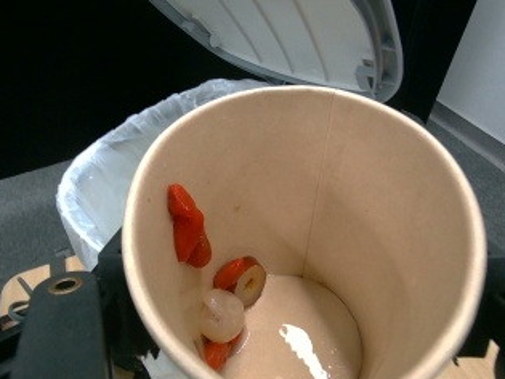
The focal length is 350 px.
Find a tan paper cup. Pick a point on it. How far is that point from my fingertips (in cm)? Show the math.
Where the fingertips would meet: pixel (281, 212), depth: about 11.2 cm
Tan paper cup: pixel (329, 188), depth: about 13.0 cm
Forward = object depth - fingertip depth = 13.0 - 11.2 = 1.8 cm
Right of the fingertips: about 1.9 cm
Down from the fingertips: about -0.8 cm
Total distance = sqrt(forward^2 + right^2 + down^2) = sqrt(1.8^2 + 1.9^2 + (-0.8)^2) = 2.7 cm
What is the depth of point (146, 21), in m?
1.051
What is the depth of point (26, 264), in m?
1.229
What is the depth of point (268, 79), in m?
0.315
